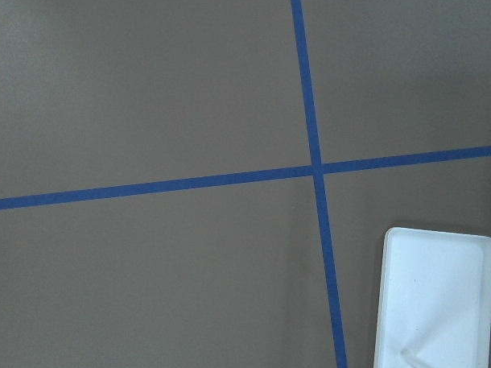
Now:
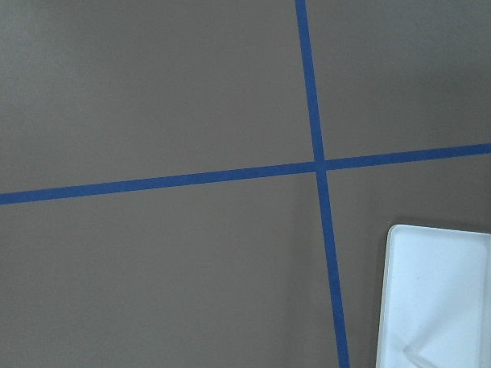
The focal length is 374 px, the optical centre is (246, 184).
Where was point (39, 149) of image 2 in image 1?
[38, 154]
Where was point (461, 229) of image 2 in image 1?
[458, 232]
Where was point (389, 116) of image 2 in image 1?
[385, 119]
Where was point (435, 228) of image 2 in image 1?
[431, 230]
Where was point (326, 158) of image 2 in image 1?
[323, 161]
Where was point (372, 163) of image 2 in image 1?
[369, 167]
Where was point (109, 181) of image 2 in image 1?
[108, 186]
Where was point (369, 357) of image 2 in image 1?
[367, 360]
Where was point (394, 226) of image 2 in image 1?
[391, 229]
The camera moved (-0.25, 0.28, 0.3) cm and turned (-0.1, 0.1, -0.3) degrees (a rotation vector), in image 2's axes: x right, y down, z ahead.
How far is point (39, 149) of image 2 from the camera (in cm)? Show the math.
Same point in image 1: (38, 154)
Lens distortion: small
Without the rotation = (38, 154) rotated by (0.1, -0.1, 0.3) degrees = (37, 152)
Parallax in y = 152 - 149 = 3 px, too small to triangulate
Depth ~ 35.2 cm
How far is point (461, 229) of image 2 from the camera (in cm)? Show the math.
Same point in image 1: (458, 232)
Lens distortion: small
Without the rotation = (458, 232) rotated by (0.1, -0.1, 0.3) degrees = (457, 232)
Parallax in x = 457 - 461 = -4 px, too small to triangulate
Depth ~ 36.4 cm
